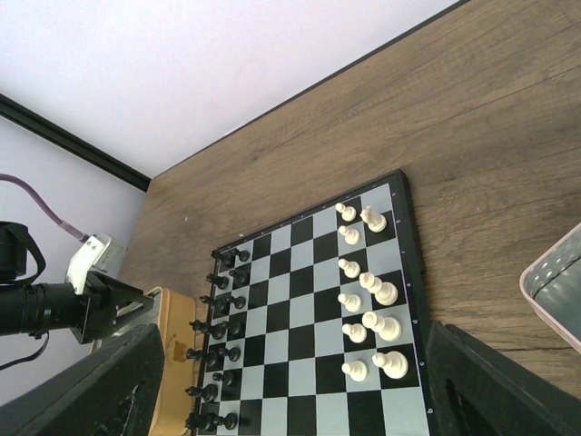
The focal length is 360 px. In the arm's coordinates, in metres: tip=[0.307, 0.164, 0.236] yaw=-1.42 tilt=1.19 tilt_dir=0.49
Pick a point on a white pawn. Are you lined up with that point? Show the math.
White pawn: at (392, 362)
Where the gripper would land if it went straight down: (507, 423)
Gap right in the picture ≈ -0.059 m
Gap up in the picture ≈ 0.041 m
Picture right, in the arm's axes = (cos(yaw), sin(yaw)) = (cos(-1.42), sin(-1.42)) = (0.150, -0.989)
Picture up, in the arm's axes = (-sin(yaw), cos(yaw)) = (0.989, 0.150)
Move = gap right * picture right + gap up * picture up = -0.059 * (0.150, -0.989) + 0.041 * (0.989, 0.150) = (0.032, 0.065) m
Target = tip + move = (0.307, 0.164) + (0.032, 0.065) = (0.339, 0.229) m
Distance to move = sqrt(0.032^2 + 0.065^2) = 0.072 m
Lined up (within 0.02 m)? 0.072 >= 0.02, so no
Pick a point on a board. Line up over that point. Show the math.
Board: at (291, 390)
Where the gripper would land if it went straight down: (507, 423)
Gap right in the picture ≈ -0.170 m
Gap up in the picture ≈ 0.036 m
Picture right, in the arm's axes = (cos(yaw), sin(yaw)) = (cos(-1.42), sin(-1.42)) = (0.150, -0.989)
Picture up, in the arm's axes = (-sin(yaw), cos(yaw)) = (0.989, 0.150)
Move = gap right * picture right + gap up * picture up = -0.170 * (0.150, -0.989) + 0.036 * (0.989, 0.150) = (0.010, 0.174) m
Target = tip + move = (0.307, 0.164) + (0.010, 0.174) = (0.317, 0.338) m
Distance to move = sqrt(0.010^2 + 0.174^2) = 0.174 m
Lined up before moving (within 0.02 m)? 0.174 >= 0.02, so no
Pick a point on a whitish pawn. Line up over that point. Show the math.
Whitish pawn: at (348, 213)
Where the gripper would land if it went straight down: (507, 423)
Gap right in the picture ≈ -0.084 m
Gap up in the picture ≈ 0.195 m
Picture right, in the arm's axes = (cos(yaw), sin(yaw)) = (cos(-1.42), sin(-1.42)) = (0.150, -0.989)
Picture up, in the arm's axes = (-sin(yaw), cos(yaw)) = (0.989, 0.150)
Move = gap right * picture right + gap up * picture up = -0.084 * (0.150, -0.989) + 0.195 * (0.989, 0.150) = (0.180, 0.112) m
Target = tip + move = (0.307, 0.164) + (0.180, 0.112) = (0.487, 0.276) m
Distance to move = sqrt(0.180^2 + 0.112^2) = 0.212 m
Lined up before moving (within 0.02 m)? 0.212 >= 0.02, so no
